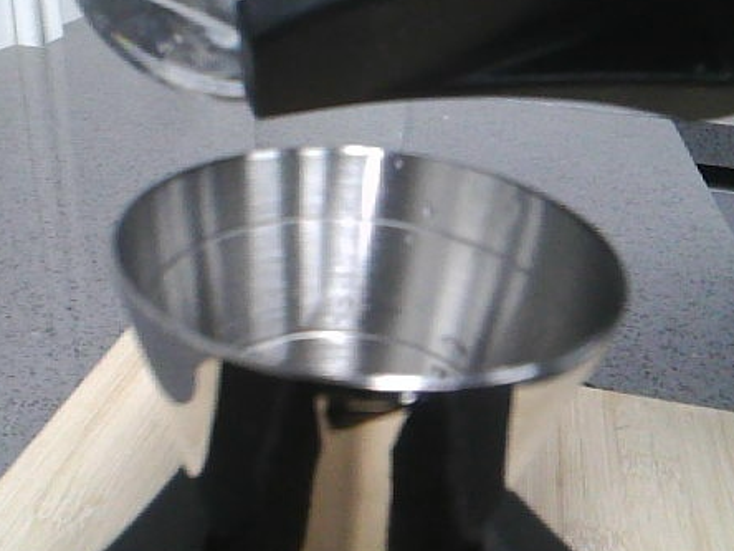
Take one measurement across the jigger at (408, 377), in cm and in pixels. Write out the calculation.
Physical span ≈ 4.7 cm
Edges: (184, 458), (622, 302)
Span in pixels = √((622 − 184)² + (458 − 302)²) = 465 px
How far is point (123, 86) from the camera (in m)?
0.710
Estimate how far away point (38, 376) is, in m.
0.339
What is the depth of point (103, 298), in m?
0.396
